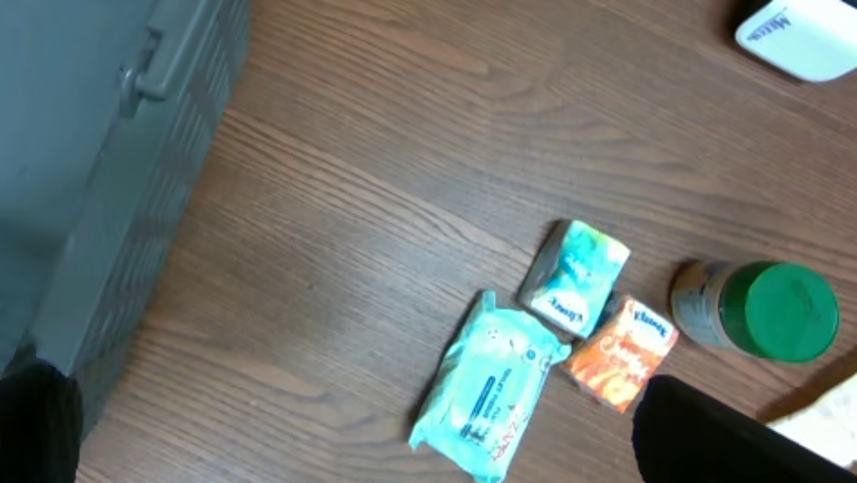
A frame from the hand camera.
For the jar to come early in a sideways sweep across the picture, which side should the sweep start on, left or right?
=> right
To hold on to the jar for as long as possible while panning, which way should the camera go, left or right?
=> right
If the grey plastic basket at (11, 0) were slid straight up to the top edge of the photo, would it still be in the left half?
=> yes
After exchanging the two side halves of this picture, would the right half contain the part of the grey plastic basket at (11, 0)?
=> yes
